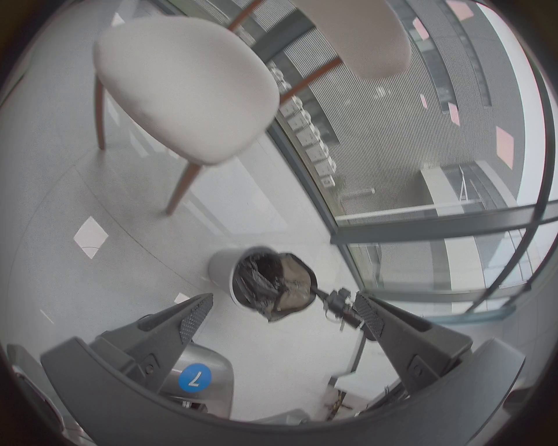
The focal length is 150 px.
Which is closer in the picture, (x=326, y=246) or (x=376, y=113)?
(x=376, y=113)

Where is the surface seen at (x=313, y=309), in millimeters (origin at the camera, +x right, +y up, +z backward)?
(258, -665, -1054)

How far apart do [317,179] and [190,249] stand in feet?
2.91

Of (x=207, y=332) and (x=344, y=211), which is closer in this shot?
(x=207, y=332)

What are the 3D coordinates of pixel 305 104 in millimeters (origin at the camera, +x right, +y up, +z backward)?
(135, 634, -671)

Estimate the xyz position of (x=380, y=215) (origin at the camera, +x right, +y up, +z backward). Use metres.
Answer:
(0.756, 0.056, -1.005)

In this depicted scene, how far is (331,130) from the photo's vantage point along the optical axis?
29.12 inches

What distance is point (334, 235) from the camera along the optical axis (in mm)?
1180

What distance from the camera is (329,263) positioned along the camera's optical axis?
1.27 metres

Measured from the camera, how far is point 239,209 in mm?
677

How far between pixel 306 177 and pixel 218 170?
601mm

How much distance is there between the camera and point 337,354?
1398 mm

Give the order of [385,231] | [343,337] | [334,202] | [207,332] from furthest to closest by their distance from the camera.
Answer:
[343,337], [334,202], [385,231], [207,332]

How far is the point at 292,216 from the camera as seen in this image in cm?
93.5

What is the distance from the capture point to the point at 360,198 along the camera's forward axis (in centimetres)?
103.0

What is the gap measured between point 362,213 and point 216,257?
3.498 feet

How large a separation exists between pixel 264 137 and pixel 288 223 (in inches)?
21.02

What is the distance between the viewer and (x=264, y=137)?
2.632ft

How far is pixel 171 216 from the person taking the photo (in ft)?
1.56

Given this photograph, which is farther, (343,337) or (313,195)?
(343,337)

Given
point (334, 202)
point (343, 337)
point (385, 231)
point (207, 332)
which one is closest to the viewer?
point (207, 332)

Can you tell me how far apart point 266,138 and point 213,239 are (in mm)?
633

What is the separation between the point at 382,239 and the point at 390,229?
93 mm
